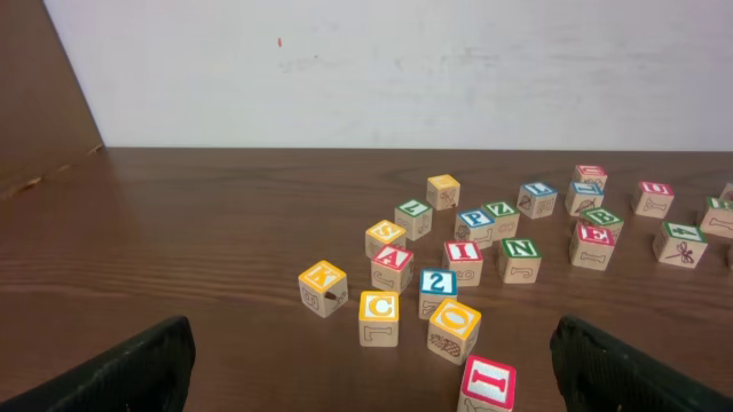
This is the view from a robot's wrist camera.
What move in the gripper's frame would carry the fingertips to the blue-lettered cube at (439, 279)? Right 5.8 cm / down 11.5 cm / forward 17.6 cm.
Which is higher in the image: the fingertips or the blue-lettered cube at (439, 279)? The blue-lettered cube at (439, 279).
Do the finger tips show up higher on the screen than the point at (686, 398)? Yes.
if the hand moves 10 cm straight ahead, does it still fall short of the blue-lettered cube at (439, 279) Yes.
